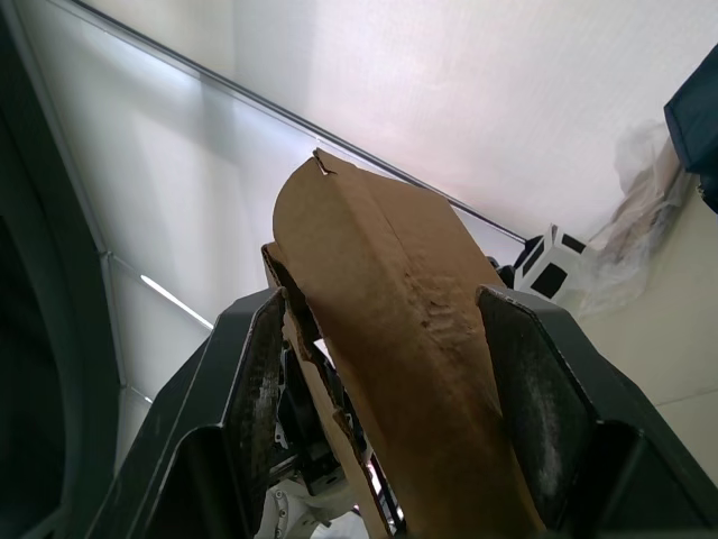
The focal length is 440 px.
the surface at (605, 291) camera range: 0.51 meters
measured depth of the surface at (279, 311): 0.09 meters
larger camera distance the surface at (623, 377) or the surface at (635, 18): the surface at (635, 18)
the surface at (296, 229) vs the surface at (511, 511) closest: the surface at (511, 511)
